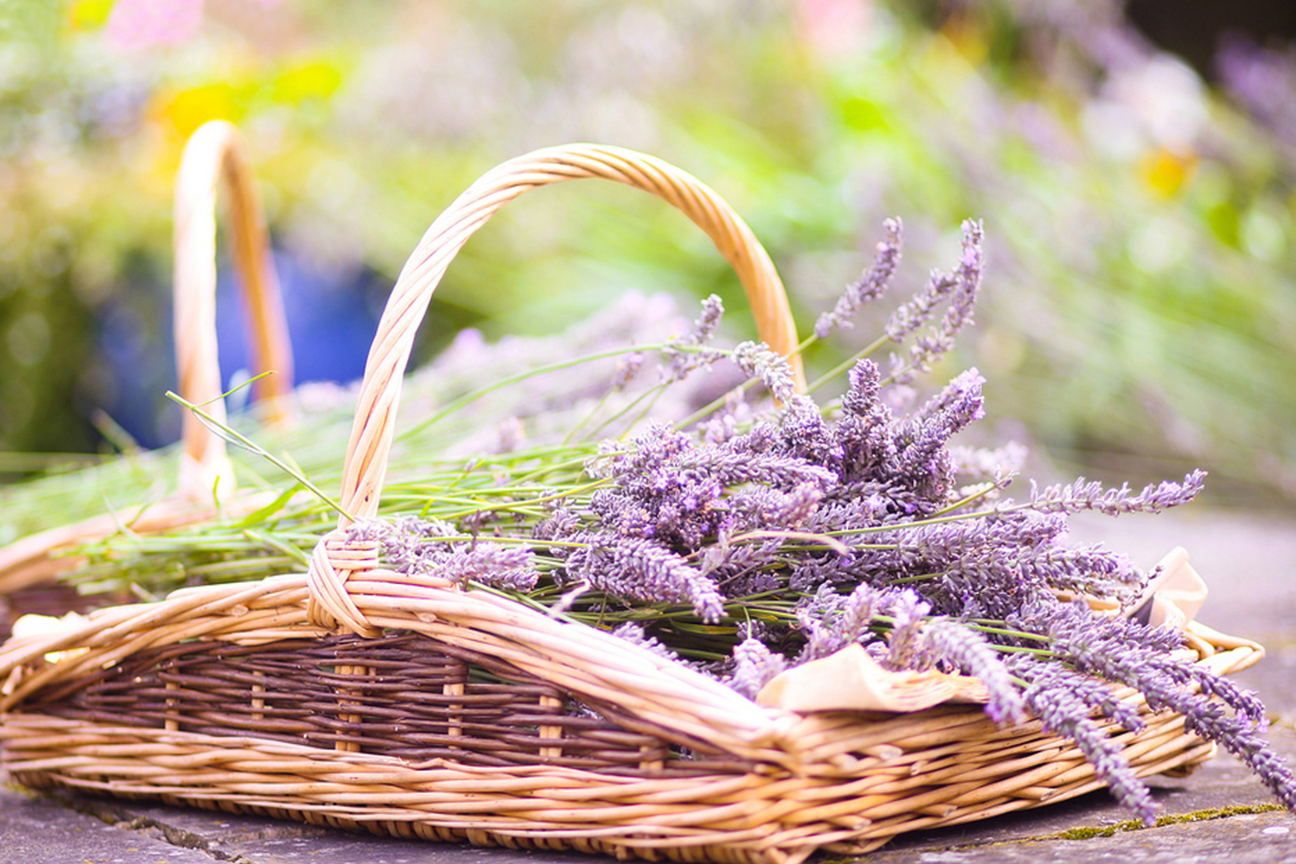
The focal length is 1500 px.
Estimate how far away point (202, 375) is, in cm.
73.6
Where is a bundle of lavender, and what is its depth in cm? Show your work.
Pixel: (797, 538)
Opposite edges: (99, 547), (1260, 710)
Apparent size = √((1260 - 99)² + (710 - 547)²) = 1172 px
Actual size ≈ 40.2 cm
Distance from the camera = focal length × actual size / apparent size = 1500 × 40.2 / 1172 = 51.5 cm
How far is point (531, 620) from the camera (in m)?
0.485
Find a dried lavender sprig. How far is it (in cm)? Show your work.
Pixel: (1116, 496)
Opposite edges: (1028, 503), (1200, 490)
Apparent size = √((1200 - 1028)² + (503 - 490)²) = 172 px
Actual size ≈ 5.7 cm
Distance from the camera = focal length × actual size / apparent size = 1500 × 5.7 / 172 = 49.7 cm
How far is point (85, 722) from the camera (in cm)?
61.7
